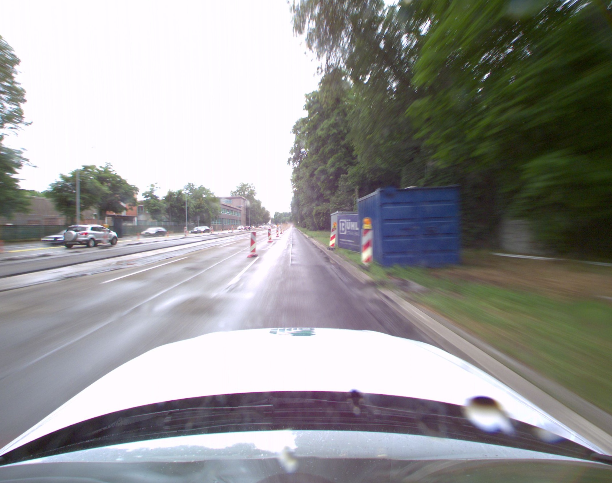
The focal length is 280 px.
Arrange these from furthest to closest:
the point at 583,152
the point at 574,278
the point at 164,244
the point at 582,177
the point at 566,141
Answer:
the point at 164,244 > the point at 583,152 > the point at 566,141 > the point at 574,278 > the point at 582,177

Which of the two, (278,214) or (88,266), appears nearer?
(88,266)

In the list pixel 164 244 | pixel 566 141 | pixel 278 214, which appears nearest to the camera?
pixel 566 141

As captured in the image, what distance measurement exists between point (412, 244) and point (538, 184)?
320 centimetres

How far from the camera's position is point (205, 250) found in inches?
646

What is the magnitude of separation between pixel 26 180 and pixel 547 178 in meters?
33.7

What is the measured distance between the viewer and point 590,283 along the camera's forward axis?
233 inches

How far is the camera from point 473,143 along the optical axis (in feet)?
26.1

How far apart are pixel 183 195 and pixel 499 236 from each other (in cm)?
6265

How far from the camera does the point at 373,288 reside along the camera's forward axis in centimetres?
643

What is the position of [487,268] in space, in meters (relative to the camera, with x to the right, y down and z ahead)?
(4.91, 0.69, 7.95)

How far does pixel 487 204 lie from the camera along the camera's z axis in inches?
463

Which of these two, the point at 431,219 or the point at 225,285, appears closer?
the point at 225,285

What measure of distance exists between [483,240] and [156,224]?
6305 cm

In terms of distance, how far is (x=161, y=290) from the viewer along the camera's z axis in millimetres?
6498

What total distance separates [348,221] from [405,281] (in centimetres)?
748

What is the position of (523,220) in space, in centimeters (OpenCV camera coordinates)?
(761, -75, 1029)

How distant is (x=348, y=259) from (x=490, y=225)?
6.06 metres

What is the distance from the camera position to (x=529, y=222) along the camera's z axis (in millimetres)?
8937

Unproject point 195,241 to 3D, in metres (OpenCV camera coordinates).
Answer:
(-10.46, -0.07, 25.46)

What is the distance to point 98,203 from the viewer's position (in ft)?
127

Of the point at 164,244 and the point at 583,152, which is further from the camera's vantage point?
the point at 164,244

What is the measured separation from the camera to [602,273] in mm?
6392
